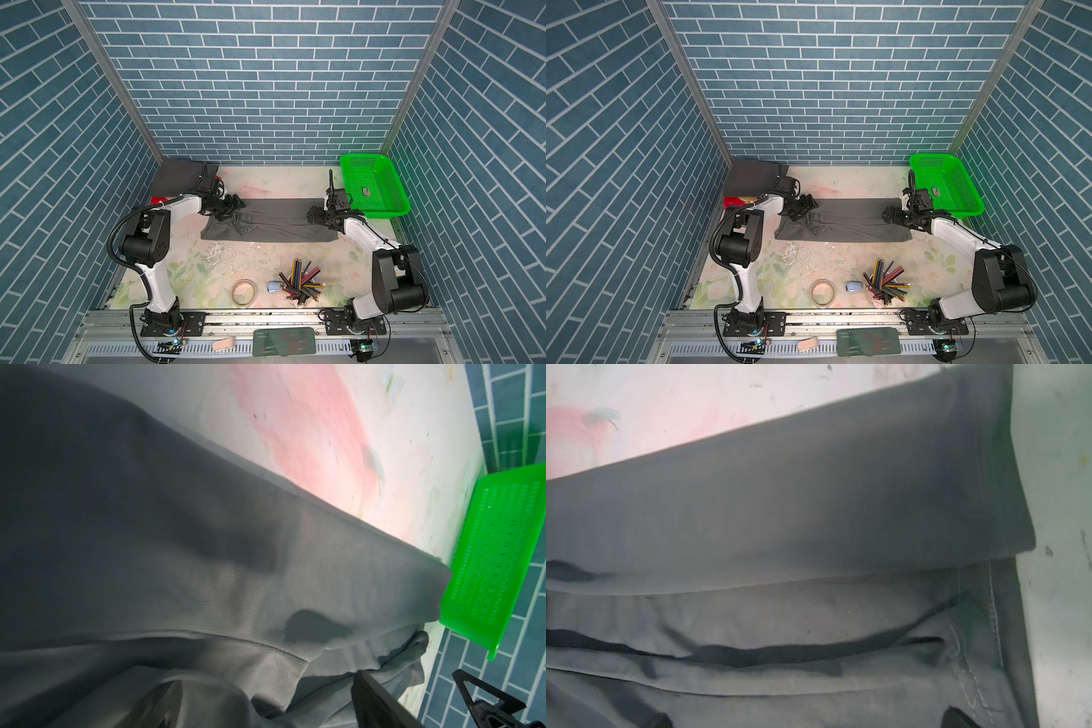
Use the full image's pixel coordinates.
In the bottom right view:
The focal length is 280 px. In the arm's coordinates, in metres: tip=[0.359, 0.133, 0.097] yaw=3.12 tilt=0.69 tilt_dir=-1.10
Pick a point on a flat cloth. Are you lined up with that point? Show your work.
Flat cloth: pixel (786, 519)
Going straight down, the gripper lands at: (842, 677)
Gap right in the image ≈ -0.039 m
Gap up in the image ≈ 0.089 m
Image right, in the arm's axes = (cos(yaw), sin(yaw)) = (cos(3.12), sin(3.12)) = (-1.000, 0.022)
Image up, in the arm's axes = (-sin(yaw), cos(yaw)) = (-0.022, -1.000)
Move = gap right * image right + gap up * image up = -0.039 * (-1.000, 0.022) + 0.089 * (-0.022, -1.000) = (0.037, -0.090) m
New position = tip + move = (0.359, 0.133) + (0.037, -0.090) = (0.396, 0.043) m
Distance to move = sqrt(0.037^2 + (-0.090)^2) = 0.097 m
Lined up (within 0.02 m)? 0.097 >= 0.02, so no
